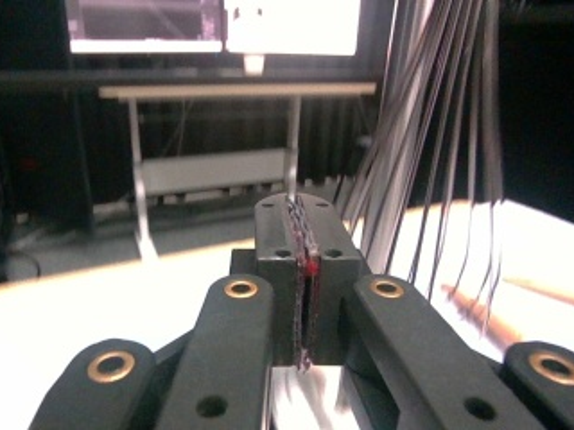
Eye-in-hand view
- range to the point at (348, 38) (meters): 1.82
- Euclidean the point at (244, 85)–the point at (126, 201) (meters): 1.21
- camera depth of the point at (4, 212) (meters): 1.62
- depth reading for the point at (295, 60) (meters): 1.83
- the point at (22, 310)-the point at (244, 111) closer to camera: point at (22, 310)
